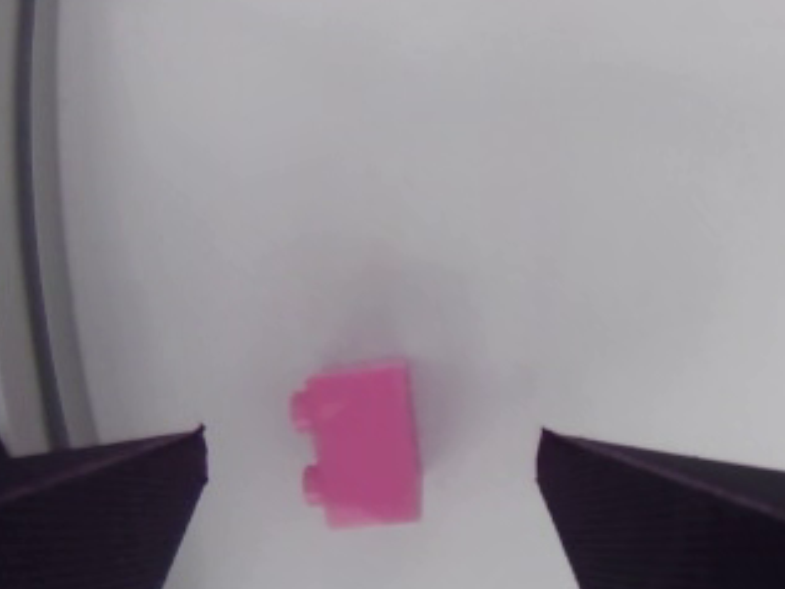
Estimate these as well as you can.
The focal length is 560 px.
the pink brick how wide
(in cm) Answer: approx. 2.0 centimeters
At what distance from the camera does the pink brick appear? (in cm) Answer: approx. 10.7 centimeters
